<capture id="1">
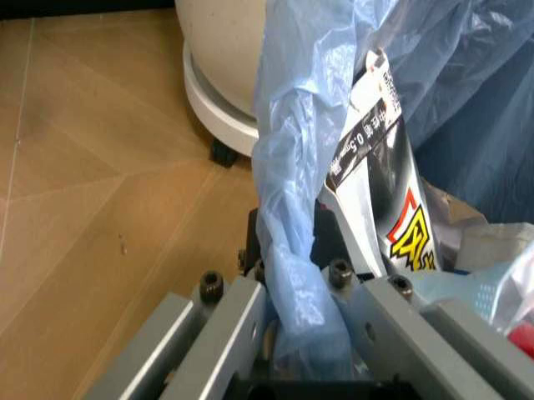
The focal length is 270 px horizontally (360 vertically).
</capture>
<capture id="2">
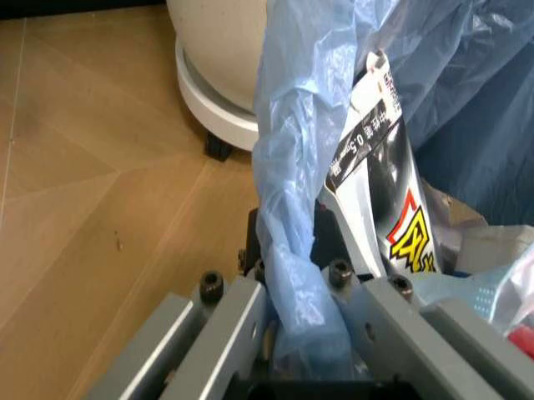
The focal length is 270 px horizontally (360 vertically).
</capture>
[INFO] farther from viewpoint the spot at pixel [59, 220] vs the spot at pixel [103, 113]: spot at pixel [103, 113]
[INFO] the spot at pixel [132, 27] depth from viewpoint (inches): 29.5
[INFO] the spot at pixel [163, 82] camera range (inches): 26.6
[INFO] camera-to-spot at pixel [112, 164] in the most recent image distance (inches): 22.4
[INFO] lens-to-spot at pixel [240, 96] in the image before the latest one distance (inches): 18.4
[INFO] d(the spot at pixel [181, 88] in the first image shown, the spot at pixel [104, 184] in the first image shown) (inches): 10.0
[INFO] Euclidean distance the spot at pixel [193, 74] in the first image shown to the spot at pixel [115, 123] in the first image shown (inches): 8.4
